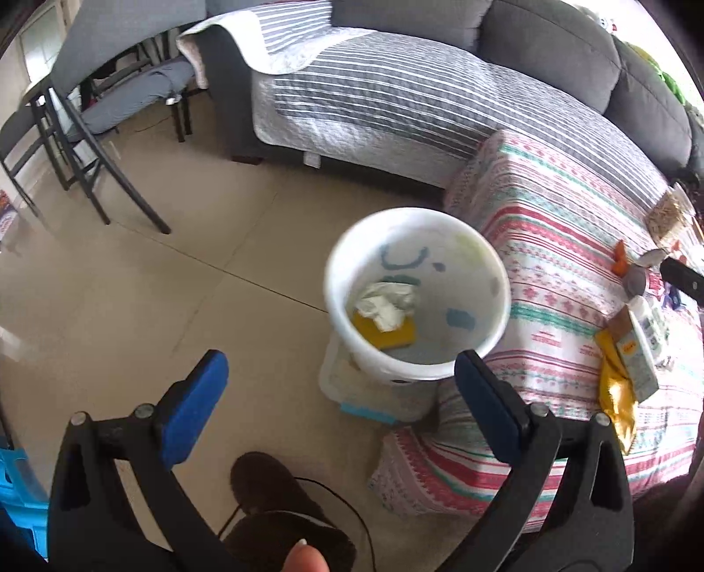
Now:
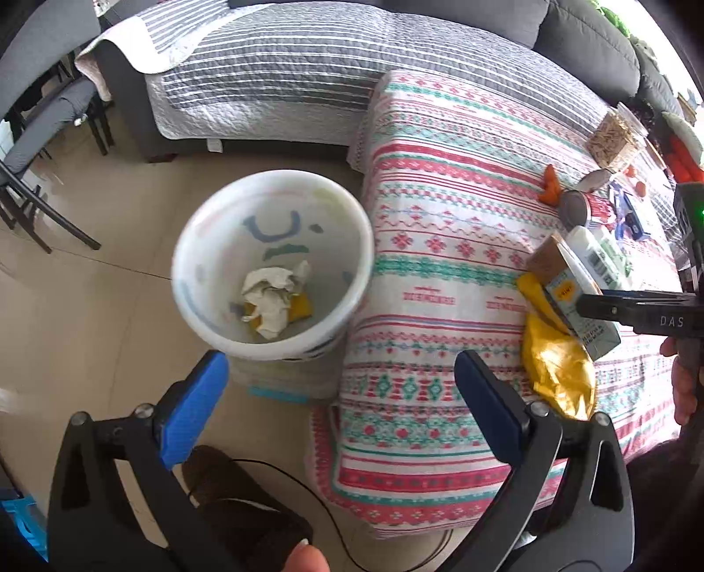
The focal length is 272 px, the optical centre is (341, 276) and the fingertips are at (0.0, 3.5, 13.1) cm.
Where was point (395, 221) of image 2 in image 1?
[525, 276]
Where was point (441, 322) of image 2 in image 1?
[553, 360]
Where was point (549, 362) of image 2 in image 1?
[614, 397]
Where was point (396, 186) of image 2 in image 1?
[523, 246]
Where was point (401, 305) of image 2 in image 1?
[530, 343]
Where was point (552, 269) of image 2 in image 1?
[623, 330]
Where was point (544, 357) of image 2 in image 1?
[612, 393]
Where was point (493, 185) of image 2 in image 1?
[583, 254]
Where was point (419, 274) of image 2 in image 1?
[541, 322]
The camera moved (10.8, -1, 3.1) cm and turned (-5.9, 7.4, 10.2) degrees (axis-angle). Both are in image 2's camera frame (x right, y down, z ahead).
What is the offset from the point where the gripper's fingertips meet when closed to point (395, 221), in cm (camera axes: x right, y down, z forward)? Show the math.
Same point in image 1: (525, 276)
Lens distortion: too large to triangulate
Estimated depth ≈ 22.5 cm
Right of the camera ≈ 4.7 cm
Down from the camera ≈ -4.7 cm
From the fingertips = (right, down, depth) - fingertips = (4.7, -4.7, 22.5) - (0.0, 3.5, 13.1) = (4.7, -8.2, 9.4) cm
Would closing now pinch that exact spot? no
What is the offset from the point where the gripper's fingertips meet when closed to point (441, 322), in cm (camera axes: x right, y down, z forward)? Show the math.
Same point in image 1: (553, 360)
Lens distortion: too large to triangulate
Estimated depth ≈ 18.4 cm
Right of the camera ≈ 7.2 cm
Down from the camera ≈ 3.3 cm
From the fingertips = (right, down, depth) - fingertips = (7.2, 3.3, 18.4) - (0.0, 3.5, 13.1) = (7.2, -0.2, 5.3) cm
Would closing now pinch that exact spot? no
